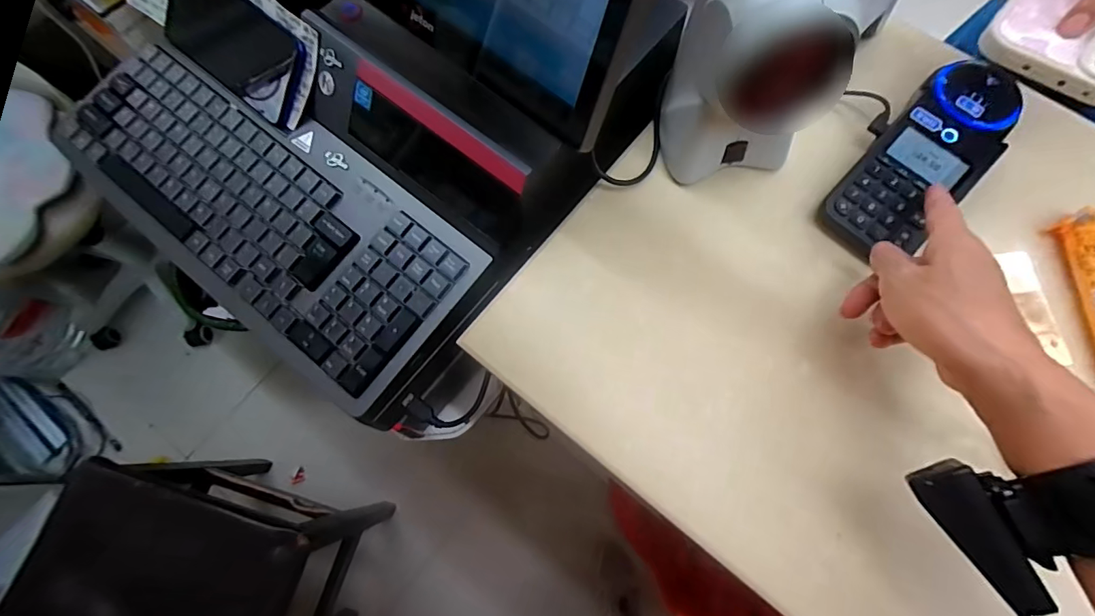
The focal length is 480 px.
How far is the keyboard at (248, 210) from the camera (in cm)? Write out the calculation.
Edges: (108, 76), (424, 342)
True size ≈ 34.1 cm
Apparent size = √((424 − 108)² + (342 − 76)²) = 413 px
Depth = focal length × true size ÷ apparent size = 480 × 34.1 ÷ 413 = 39.6 cm
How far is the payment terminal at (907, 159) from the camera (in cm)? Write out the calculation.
Edges: (1007, 72), (850, 251)
True size ≈ 19.0 cm
Apparent size = √((1007 − 850)² + (251 − 72)²) = 238 px
Depth = focal length × true size ÷ apparent size = 480 × 19.0 ÷ 238 = 38.3 cm
